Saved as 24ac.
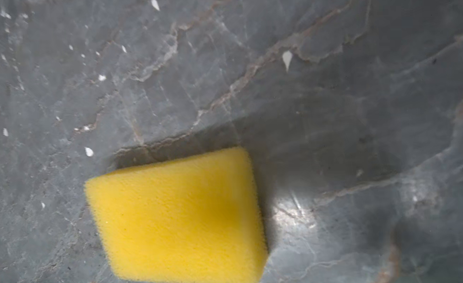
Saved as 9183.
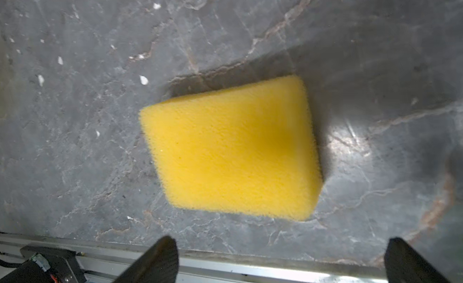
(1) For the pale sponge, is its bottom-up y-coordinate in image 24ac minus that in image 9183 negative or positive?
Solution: Negative.
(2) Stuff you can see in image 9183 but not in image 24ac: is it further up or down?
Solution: Down.
